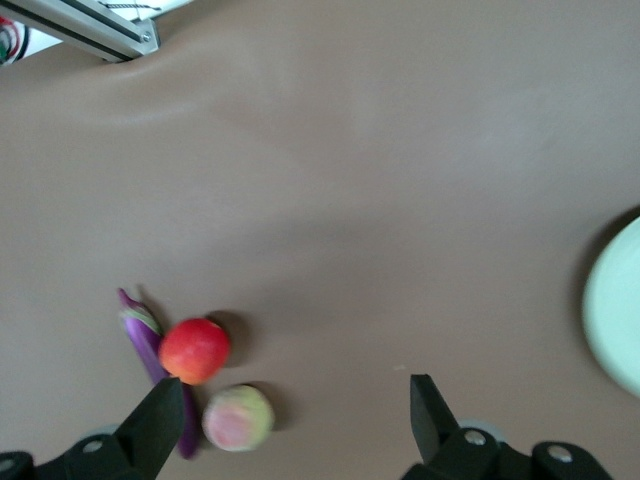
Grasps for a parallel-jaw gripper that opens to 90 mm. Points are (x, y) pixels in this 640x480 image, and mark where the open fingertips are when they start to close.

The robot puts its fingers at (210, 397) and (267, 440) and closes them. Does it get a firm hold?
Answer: Yes

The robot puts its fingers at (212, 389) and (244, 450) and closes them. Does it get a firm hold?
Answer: Yes

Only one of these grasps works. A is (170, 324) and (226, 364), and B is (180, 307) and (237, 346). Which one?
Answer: A

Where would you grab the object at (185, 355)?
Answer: [[171, 324], [220, 372]]

